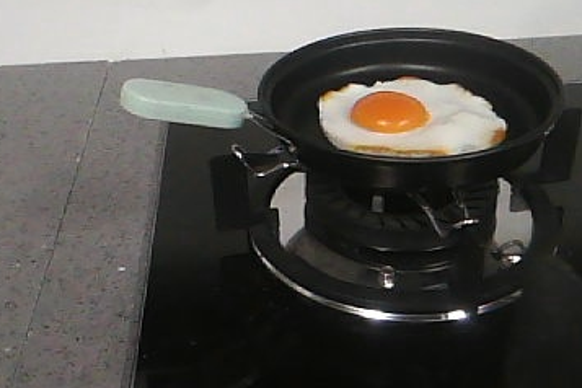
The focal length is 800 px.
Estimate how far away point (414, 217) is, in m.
0.43
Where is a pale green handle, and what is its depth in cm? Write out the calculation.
Pixel: (149, 98)
Opposite edges: (122, 95), (246, 112)
Apparent span = sqrt((246 - 122)**2 + (112 - 95)**2) = 125 px
True span ~ 6.3 cm
Distance from the camera = focal length * true span / apparent span = 800 * 6.3 / 125 = 40.3 cm
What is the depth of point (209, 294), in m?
0.44
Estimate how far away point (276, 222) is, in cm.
46.3
